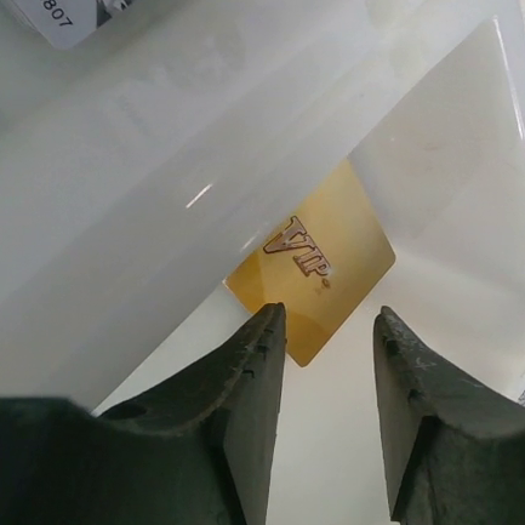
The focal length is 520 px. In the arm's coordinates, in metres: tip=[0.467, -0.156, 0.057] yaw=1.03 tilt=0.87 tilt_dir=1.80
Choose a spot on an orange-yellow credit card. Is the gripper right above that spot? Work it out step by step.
Orange-yellow credit card: at (323, 260)
Spot straight below the gripper: (269, 286)
Error right in the picture ≈ 0.021 m
Error up in the picture ≈ 0.006 m
Picture right, in the arm's axes = (cos(yaw), sin(yaw)) = (cos(1.03), sin(1.03)) = (0.515, 0.857)
Picture up, in the arm's axes = (-sin(yaw), cos(yaw)) = (-0.857, 0.515)
Move = error right × picture right + error up × picture up = 0.021 × (0.515, 0.857) + 0.006 × (-0.857, 0.515) = (0.006, 0.021) m
Goal = tip + move = (0.467, -0.156) + (0.006, 0.021) = (0.473, -0.135) m
Length of the move = √(0.006² + 0.021²) = 0.022 m
Lined up (within 0.02 m)? 0.022 ≥ 0.02, so no
